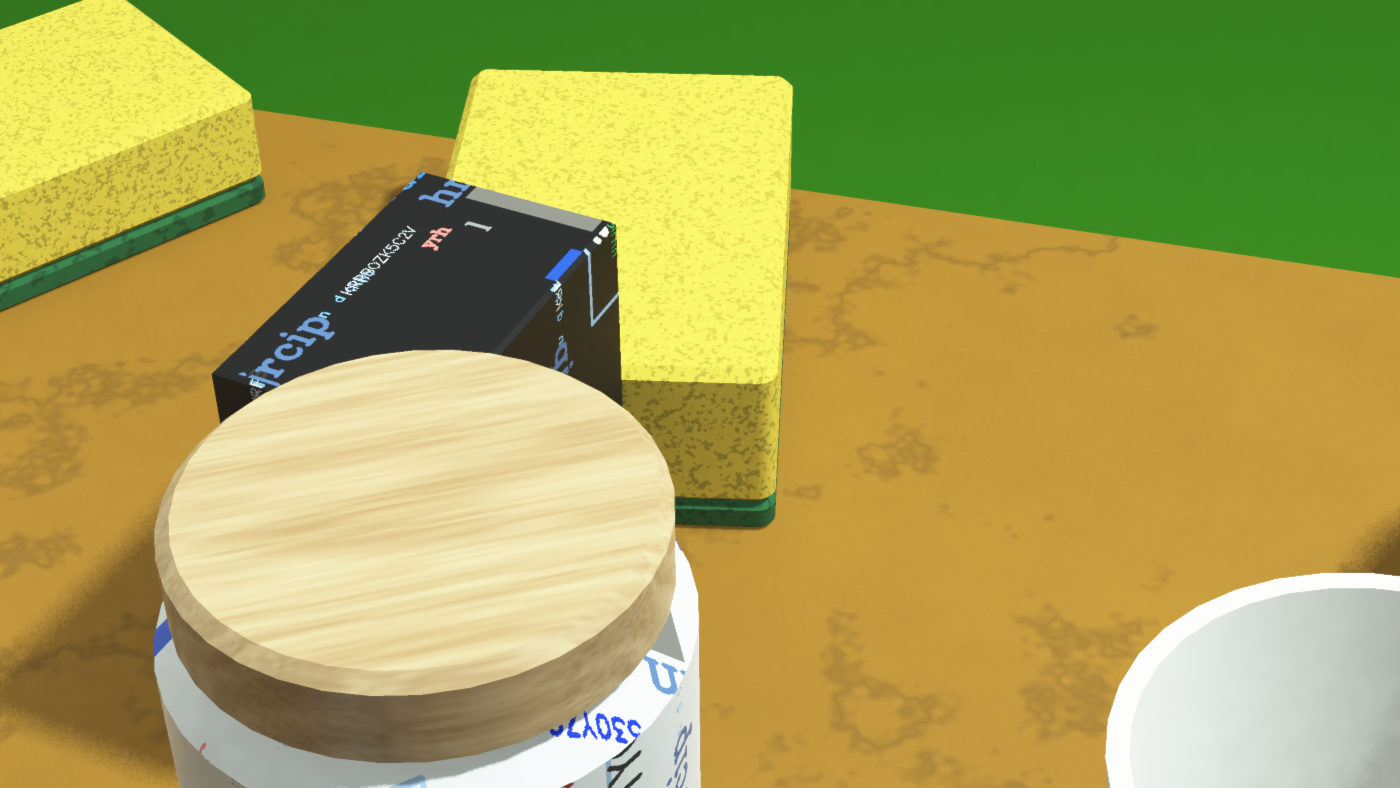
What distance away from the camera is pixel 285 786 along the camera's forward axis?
27.3cm

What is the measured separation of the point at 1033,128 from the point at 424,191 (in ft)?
5.52

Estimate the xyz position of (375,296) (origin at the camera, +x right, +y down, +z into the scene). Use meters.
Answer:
(-0.051, -0.015, 0.368)

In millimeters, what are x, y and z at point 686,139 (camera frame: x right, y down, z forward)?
(-3, -53, 486)

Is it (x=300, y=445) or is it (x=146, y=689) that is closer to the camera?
(x=300, y=445)

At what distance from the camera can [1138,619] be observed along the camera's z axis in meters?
0.43

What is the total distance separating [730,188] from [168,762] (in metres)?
0.16

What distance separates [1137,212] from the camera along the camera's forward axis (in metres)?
1.92

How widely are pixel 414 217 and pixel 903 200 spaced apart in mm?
1575

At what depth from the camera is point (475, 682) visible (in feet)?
0.86

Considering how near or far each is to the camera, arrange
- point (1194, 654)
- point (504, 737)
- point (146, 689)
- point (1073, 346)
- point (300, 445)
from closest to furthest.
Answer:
point (504, 737)
point (300, 445)
point (1194, 654)
point (146, 689)
point (1073, 346)

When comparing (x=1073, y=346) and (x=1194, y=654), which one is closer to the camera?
(x=1194, y=654)

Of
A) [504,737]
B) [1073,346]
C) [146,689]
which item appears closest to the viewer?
[504,737]

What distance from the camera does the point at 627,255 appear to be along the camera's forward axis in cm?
45.3

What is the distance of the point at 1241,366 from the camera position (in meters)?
0.48

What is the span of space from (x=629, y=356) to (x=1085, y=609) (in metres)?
0.10

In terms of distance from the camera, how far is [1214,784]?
333 millimetres

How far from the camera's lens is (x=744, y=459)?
43.5 centimetres

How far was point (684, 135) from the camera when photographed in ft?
1.60

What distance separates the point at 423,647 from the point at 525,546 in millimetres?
20

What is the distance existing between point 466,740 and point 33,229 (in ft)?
0.88

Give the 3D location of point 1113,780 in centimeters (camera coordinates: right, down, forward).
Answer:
(5.2, 4.9, 29.5)

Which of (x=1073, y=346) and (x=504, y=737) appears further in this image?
(x=1073, y=346)
